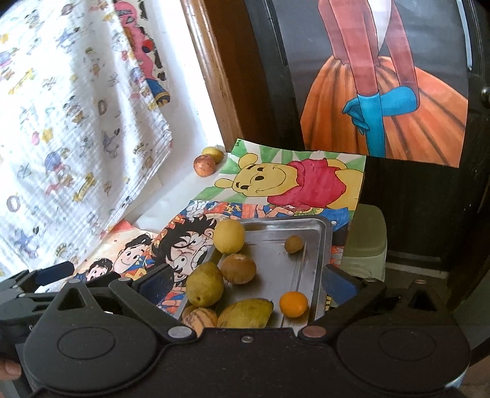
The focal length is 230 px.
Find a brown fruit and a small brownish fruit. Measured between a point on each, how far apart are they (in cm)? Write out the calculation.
Brown fruit: at (238, 268), depth ≈ 30.5 cm
Small brownish fruit: at (294, 243), depth ≈ 33.0 cm
Difference across the image ≈ 8.7 cm
Depth difference = 33.0 - 30.5 = 2.5 cm
Total distance = √(difference across the image² + depth difference²) = √(8.7² + 2.5²) = 9.1 cm
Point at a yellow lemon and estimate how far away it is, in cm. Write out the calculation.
Position in the image: (229, 236)
Edges: (213, 237), (245, 237)
Size in the image = 245 - 213 = 32 px
True size ≈ 5.1 cm
Depth = focal length · true size / size in the image = 230 · 5.1 / 32 = 36.7 cm
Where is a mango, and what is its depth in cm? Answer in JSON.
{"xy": [245, 314], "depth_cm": 23.3}
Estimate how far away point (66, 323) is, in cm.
4.6
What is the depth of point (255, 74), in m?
0.65
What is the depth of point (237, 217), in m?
0.45
